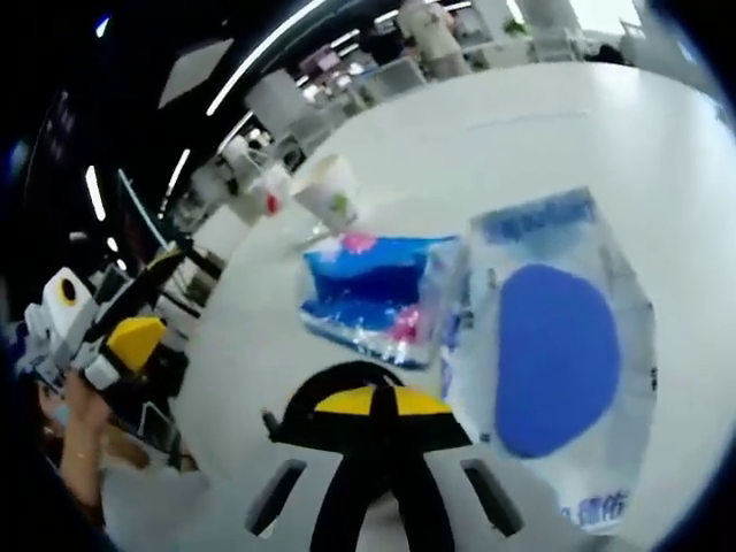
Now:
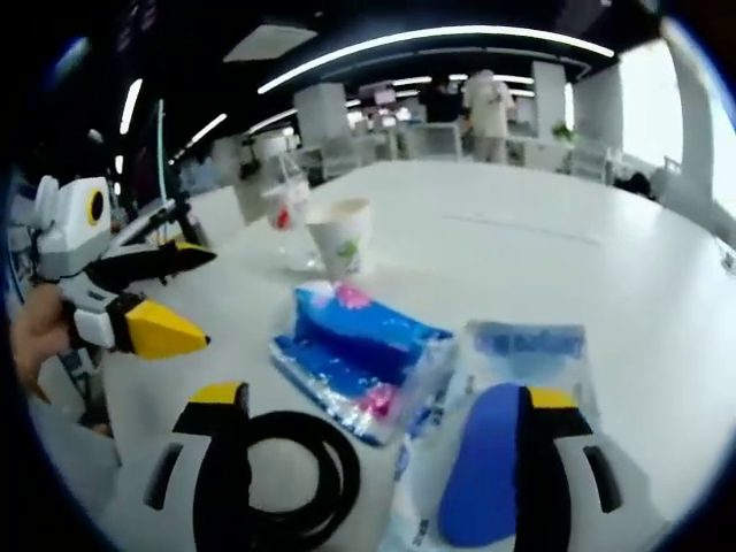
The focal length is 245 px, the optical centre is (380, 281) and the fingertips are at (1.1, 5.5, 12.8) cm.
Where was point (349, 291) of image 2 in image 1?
[353, 238]
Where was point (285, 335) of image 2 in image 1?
[309, 299]
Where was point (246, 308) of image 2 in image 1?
[271, 295]
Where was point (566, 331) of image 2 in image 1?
[571, 197]
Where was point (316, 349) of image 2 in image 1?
[340, 299]
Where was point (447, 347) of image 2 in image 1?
[457, 250]
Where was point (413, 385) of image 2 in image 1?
[435, 296]
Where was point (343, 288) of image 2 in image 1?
[347, 237]
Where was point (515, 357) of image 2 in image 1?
[528, 237]
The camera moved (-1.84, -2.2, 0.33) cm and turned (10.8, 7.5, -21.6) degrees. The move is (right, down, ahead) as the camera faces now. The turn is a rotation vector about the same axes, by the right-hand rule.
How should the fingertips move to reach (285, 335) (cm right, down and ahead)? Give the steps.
In image 1: (309, 299)
Lens distortion: too large to triangulate
Depth by eye: about 20.4 cm
Right of the camera: about -8.4 cm
Down from the camera: about 4.8 cm
From the fingertips = (right, down, depth) - fingertips = (-8.4, 4.8, 20.4) - (1.1, 5.5, 12.8) = (-9.5, -0.7, 7.6) cm
Between the fingers? no
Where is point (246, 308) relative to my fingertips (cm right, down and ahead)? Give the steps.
In image 1: (271, 295)
Lens distortion: too large to triangulate
Depth by eye: about 26.7 cm
Right of the camera: about -16.4 cm
Down from the camera: about 3.4 cm
From the fingertips = (right, down, depth) - fingertips = (-16.4, 3.4, 26.7) - (1.1, 5.5, 12.8) = (-17.5, -2.1, 13.9) cm
Between the fingers? no
